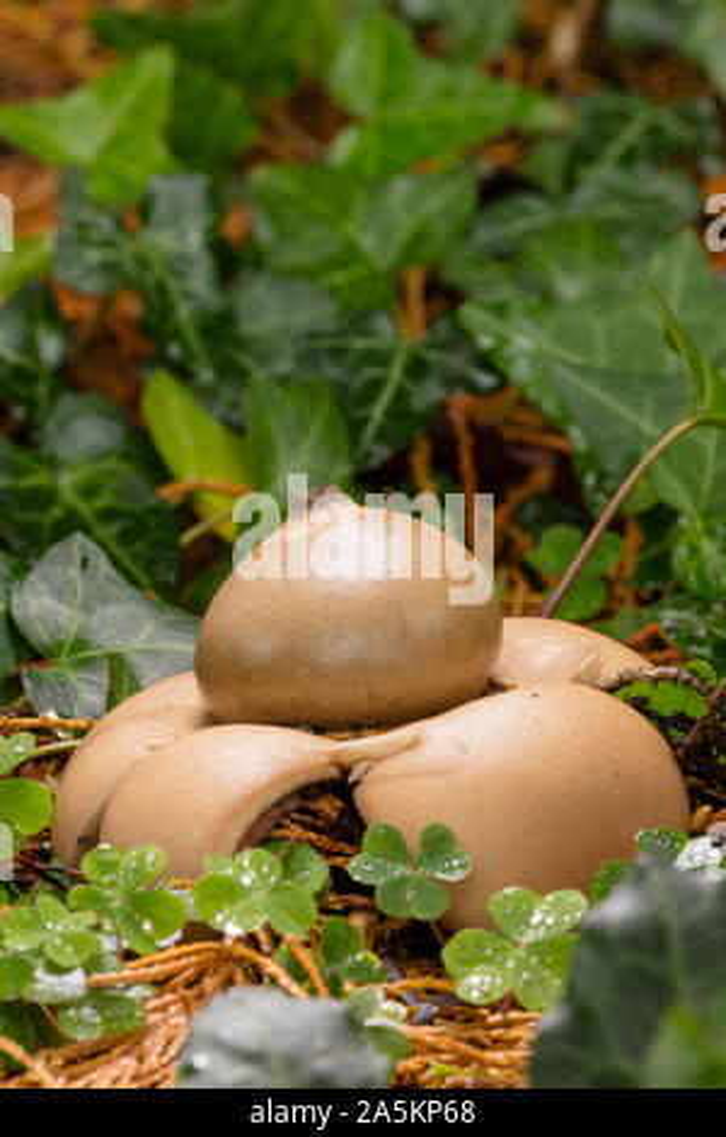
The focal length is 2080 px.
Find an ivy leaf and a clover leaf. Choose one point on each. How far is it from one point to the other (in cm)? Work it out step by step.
Ivy leaf: pixel (356, 226), depth ≈ 41.2 cm
Clover leaf: pixel (519, 949), depth ≈ 24.8 cm
Difference in the image plane ≈ 11.5 cm
Depth difference = 41.2 − 24.8 = 16.4 cm
Distance = √(difference in the image plane² + depth difference²) = √(11.5² + 16.4²) = 20.0 cm
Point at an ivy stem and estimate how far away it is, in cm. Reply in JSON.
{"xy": [613, 514], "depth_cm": 31.3}
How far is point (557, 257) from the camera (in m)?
0.410
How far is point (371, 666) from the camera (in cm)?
26.0
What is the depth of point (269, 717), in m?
0.267
